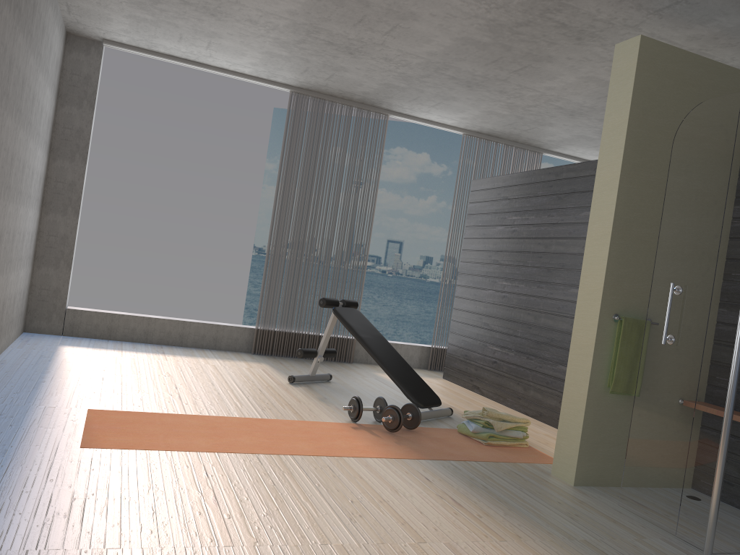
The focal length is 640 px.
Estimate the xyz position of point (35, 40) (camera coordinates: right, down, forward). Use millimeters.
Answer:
(-2256, -1599, 4315)

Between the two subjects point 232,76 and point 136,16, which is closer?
point 136,16

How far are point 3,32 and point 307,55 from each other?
2.60 meters

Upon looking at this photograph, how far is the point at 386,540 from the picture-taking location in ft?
8.02

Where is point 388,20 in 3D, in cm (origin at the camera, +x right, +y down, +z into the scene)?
(13, -180, 448)

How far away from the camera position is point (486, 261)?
250 inches

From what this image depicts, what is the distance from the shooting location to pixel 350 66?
18.4 feet

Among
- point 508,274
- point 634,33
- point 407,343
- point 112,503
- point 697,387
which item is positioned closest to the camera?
point 112,503

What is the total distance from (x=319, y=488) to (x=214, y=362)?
3.11m

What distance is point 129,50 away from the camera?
599 centimetres

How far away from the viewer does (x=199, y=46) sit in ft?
18.6

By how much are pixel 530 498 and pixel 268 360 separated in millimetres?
3593

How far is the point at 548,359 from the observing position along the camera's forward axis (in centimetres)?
526

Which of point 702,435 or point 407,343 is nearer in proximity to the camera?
point 702,435

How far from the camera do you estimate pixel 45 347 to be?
5.29m

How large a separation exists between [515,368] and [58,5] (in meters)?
4.85

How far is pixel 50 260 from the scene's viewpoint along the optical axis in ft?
19.4

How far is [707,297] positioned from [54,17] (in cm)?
500

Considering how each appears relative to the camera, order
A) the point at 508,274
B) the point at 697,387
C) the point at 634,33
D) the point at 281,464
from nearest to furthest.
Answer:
the point at 697,387
the point at 281,464
the point at 634,33
the point at 508,274

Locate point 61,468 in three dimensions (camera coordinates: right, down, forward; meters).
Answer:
(-1.29, 0.80, 2.69)

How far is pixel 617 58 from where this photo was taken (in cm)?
367

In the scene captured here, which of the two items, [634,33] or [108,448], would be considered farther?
[634,33]

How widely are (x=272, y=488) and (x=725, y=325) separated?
212cm
